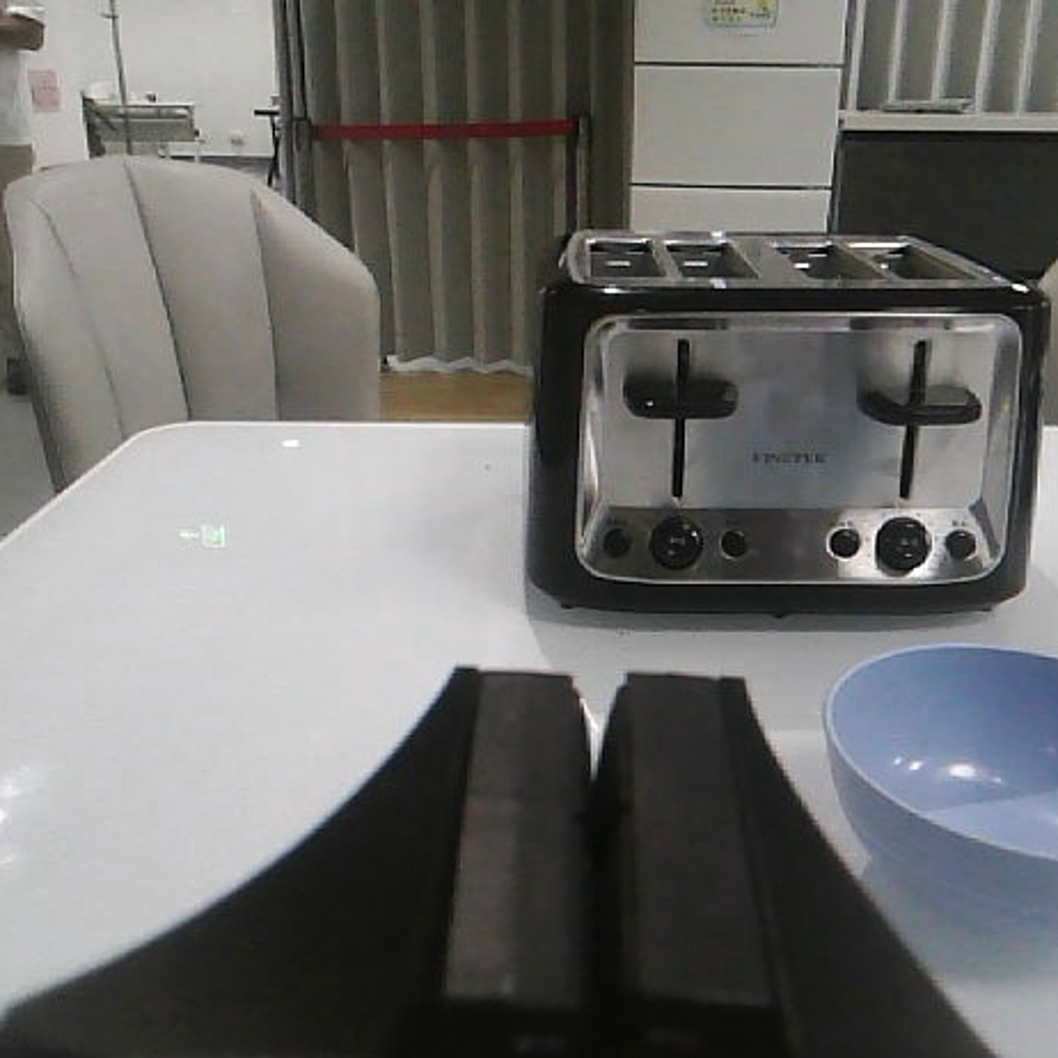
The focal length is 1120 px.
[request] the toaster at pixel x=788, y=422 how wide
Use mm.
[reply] Around 249 millimetres.
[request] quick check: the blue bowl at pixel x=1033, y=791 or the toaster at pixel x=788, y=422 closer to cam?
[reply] The blue bowl.
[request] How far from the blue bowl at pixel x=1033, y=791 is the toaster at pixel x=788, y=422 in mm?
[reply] Around 204 millimetres.
